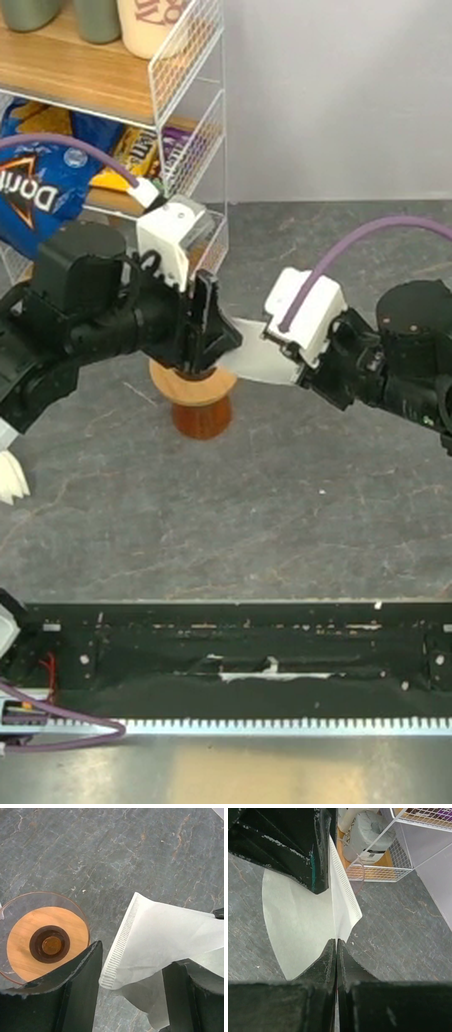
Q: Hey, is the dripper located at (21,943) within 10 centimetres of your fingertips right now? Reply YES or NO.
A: NO.
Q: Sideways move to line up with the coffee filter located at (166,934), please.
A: Close to 2.4 centimetres right.
